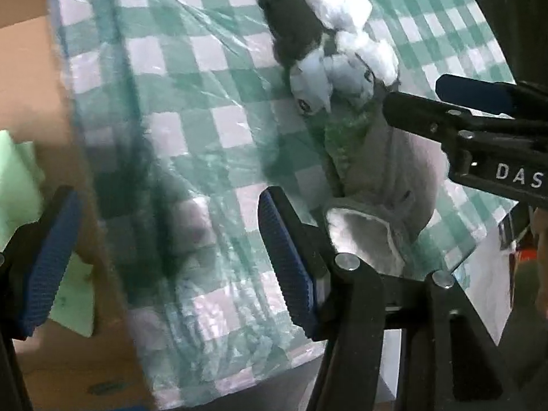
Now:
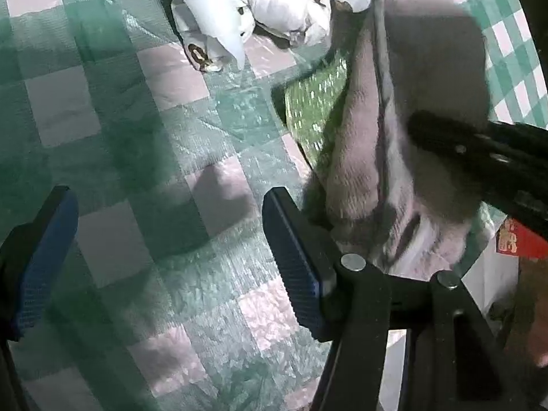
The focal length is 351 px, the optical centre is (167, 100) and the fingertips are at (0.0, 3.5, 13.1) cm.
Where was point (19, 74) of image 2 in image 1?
[207, 104]
